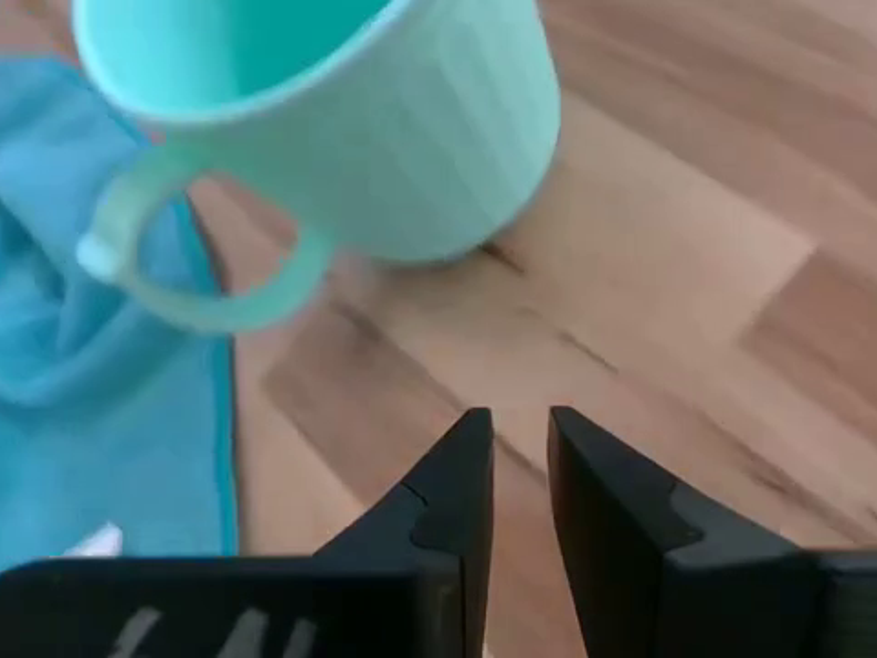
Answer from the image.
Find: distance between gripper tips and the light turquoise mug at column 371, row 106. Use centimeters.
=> roughly 6.3 centimeters
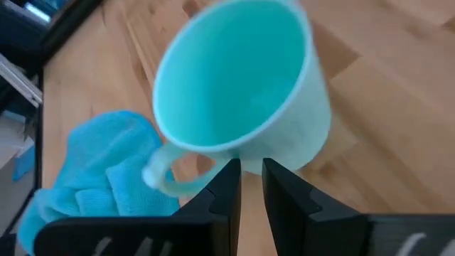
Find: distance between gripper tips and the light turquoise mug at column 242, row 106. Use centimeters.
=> roughly 7.4 centimeters
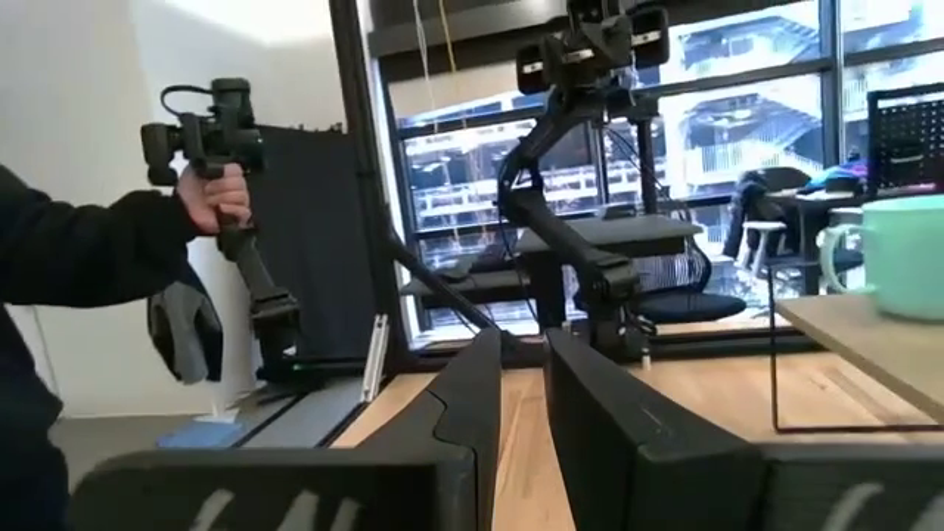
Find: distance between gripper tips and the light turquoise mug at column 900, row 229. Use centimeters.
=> roughly 42.2 centimeters
